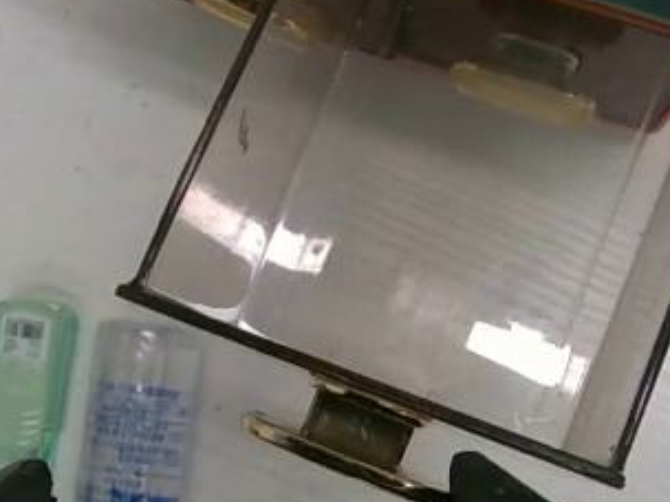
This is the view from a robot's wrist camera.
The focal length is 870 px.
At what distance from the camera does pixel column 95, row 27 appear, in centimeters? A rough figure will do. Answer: 30 centimeters, roughly.
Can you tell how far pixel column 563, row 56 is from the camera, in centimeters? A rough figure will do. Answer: 23 centimeters, roughly.
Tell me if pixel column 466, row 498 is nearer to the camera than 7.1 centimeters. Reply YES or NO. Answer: NO.
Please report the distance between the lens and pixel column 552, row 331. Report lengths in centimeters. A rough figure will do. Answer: That's 28 centimeters.
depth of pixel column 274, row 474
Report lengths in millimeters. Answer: Somewhere near 275 millimeters.
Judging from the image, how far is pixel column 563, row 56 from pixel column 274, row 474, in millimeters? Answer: Best guess: 150 millimeters.
